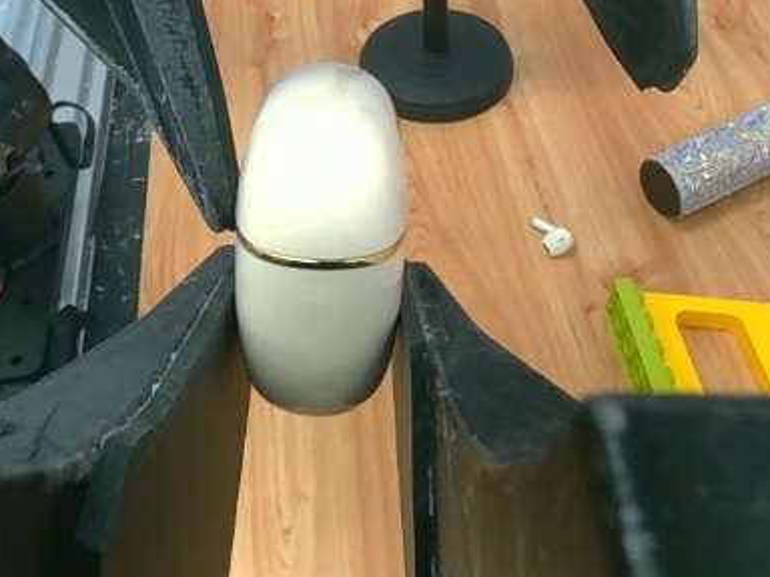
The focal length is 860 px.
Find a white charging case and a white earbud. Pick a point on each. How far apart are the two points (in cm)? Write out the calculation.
White charging case: at (319, 205), depth ≈ 10.2 cm
White earbud: at (556, 237), depth ≈ 50.6 cm
Gap in the image plane ≈ 12.7 cm
Depth gap = 50.6 − 10.2 = 40.4 cm
Distance = √(gap in the image plane² + depth gap²) = √(12.7² + 40.4²) = 42.3 cm
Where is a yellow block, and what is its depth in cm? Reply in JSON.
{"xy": [762, 325], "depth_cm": 45.0}
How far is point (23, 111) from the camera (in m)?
0.455
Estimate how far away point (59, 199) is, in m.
0.546
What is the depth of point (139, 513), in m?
0.073
